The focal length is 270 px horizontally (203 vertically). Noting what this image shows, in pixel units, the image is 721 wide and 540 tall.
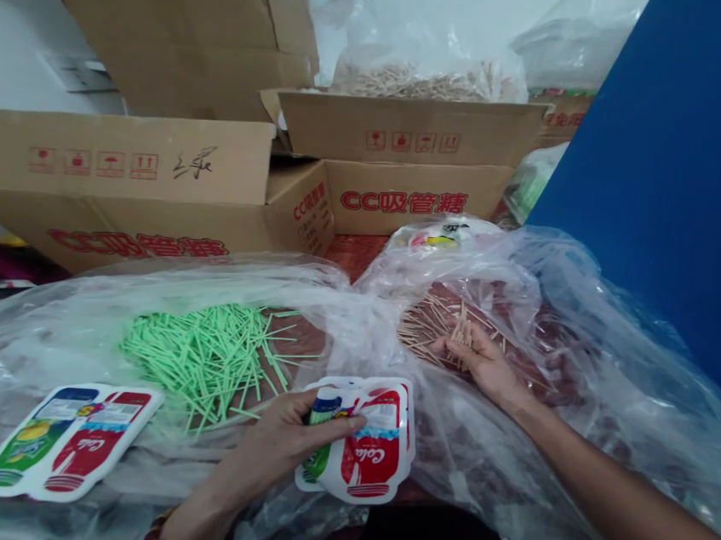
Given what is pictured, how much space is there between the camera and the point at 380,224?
27.96 inches

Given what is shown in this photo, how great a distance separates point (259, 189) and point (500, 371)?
0.43 m

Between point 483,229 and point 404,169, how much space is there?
0.788ft

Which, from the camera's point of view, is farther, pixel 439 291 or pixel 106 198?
pixel 439 291

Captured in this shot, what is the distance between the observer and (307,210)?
1.630 ft

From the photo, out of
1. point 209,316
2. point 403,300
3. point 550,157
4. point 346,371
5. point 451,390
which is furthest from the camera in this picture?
point 550,157

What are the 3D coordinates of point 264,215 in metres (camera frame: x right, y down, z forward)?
(-0.132, -0.101, 0.389)

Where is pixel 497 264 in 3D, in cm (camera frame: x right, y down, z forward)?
(22.2, -1.2, 41.3)

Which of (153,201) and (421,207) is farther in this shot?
(421,207)

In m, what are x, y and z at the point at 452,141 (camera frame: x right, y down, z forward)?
(0.181, -0.332, 0.506)

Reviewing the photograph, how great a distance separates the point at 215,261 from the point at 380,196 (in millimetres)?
390

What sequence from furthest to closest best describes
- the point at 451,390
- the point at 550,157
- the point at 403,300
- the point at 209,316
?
the point at 550,157 → the point at 209,316 → the point at 403,300 → the point at 451,390

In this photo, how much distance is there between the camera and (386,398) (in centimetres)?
25.6

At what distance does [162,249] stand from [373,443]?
48.2 centimetres

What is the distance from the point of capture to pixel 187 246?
0.46 metres

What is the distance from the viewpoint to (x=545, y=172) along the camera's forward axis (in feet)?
1.77

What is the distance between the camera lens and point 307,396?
25.0cm

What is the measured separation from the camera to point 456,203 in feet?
2.09

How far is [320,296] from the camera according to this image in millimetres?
405

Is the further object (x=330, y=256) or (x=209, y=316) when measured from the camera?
(x=330, y=256)

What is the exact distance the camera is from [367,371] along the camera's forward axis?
370 millimetres

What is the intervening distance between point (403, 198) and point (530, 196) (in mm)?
292

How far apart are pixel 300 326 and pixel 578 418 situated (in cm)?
43.2
